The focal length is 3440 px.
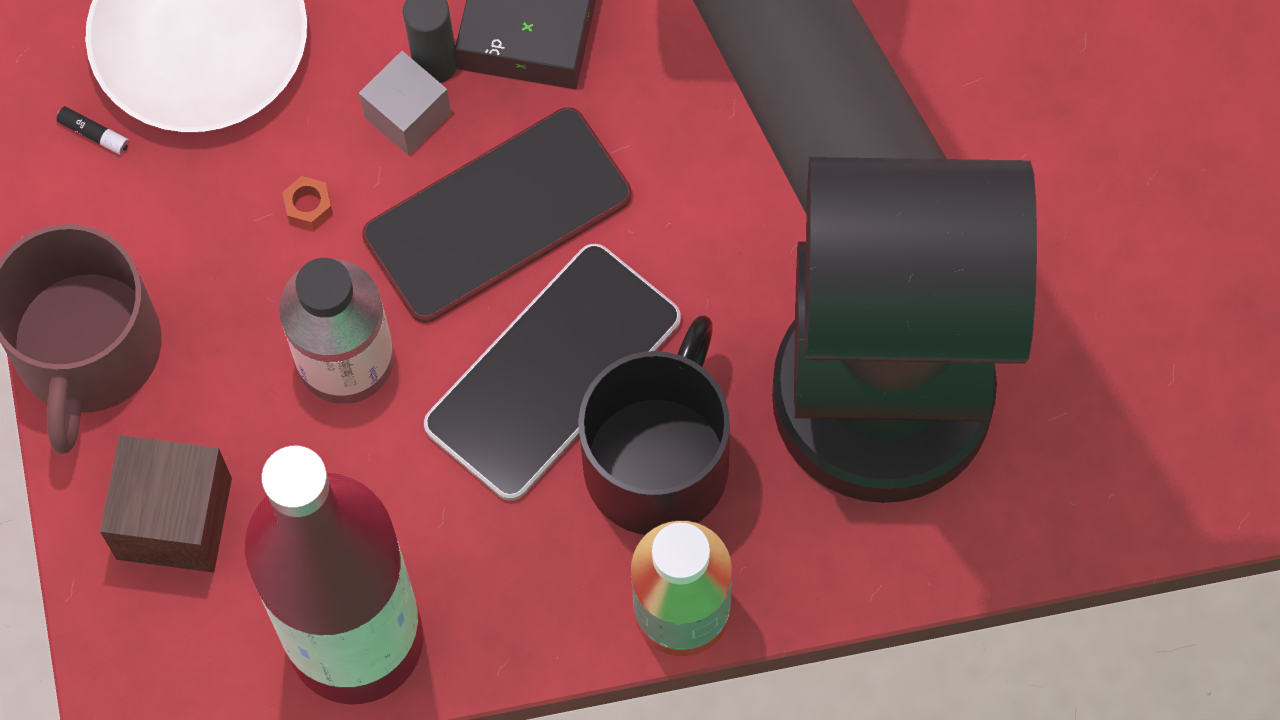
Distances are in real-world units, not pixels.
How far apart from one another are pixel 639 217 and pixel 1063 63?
266 mm

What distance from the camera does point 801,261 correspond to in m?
1.814

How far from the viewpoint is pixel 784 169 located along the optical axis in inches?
66.16

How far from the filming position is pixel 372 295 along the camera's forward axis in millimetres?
1881

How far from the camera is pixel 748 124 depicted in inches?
79.03

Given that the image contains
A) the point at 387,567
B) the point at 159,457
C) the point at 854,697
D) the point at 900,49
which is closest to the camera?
the point at 387,567

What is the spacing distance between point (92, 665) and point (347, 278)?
0.265 metres

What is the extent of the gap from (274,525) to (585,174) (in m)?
0.385

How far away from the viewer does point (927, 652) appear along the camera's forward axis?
2.843 meters

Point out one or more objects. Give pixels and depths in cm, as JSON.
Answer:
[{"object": "block", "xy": [405, 103], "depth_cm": 197.6}, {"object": "bowl", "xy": [194, 57], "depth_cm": 202.4}]

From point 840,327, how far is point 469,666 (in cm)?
41.9

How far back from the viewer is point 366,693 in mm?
1878

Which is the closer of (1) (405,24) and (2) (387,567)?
(2) (387,567)

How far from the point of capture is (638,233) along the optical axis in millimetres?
1986

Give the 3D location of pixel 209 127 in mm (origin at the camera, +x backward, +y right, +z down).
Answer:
(-1985, -249, -134)

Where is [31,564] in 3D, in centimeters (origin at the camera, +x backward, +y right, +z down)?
(-288.2, -51.0, 17.2)

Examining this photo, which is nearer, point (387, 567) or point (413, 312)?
point (387, 567)

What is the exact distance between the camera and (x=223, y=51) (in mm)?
2024
